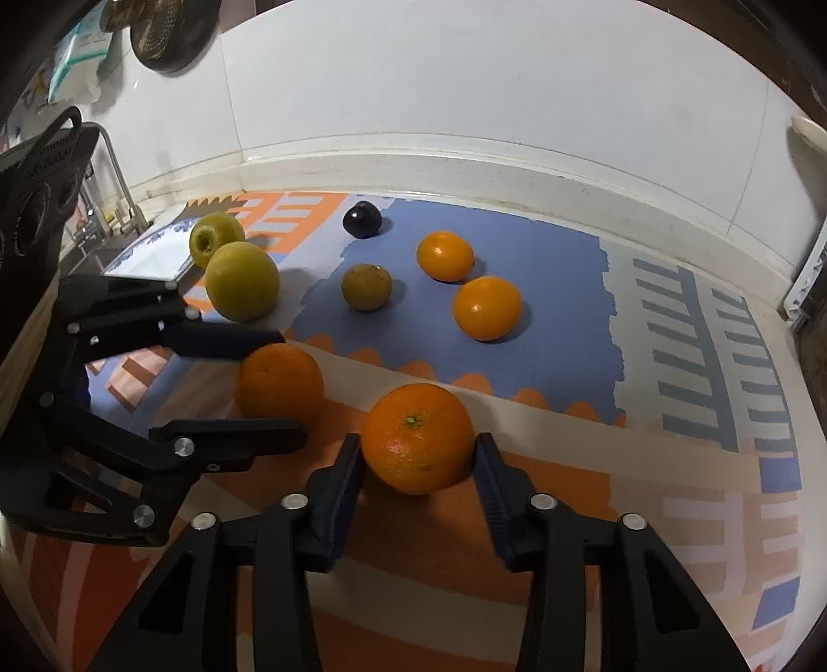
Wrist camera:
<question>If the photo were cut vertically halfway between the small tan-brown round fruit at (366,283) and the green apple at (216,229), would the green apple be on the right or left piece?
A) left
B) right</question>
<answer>A</answer>
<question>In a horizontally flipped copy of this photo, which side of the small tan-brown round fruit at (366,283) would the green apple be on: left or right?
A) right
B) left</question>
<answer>A</answer>
